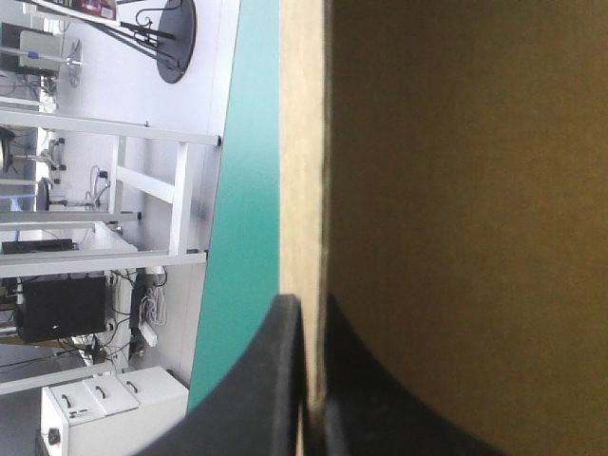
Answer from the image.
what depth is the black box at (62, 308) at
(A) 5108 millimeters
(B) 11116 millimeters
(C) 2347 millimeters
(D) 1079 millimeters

C

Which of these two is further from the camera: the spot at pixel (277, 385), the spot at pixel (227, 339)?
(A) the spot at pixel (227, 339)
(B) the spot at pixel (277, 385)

A

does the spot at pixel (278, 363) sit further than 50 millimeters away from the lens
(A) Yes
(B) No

A

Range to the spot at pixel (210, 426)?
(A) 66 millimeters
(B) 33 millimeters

A

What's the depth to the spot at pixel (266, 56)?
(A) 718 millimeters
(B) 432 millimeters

B

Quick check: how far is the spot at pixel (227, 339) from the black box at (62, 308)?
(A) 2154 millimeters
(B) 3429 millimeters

A

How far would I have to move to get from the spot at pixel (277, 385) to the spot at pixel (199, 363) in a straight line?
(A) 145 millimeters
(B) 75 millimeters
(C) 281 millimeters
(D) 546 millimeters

D

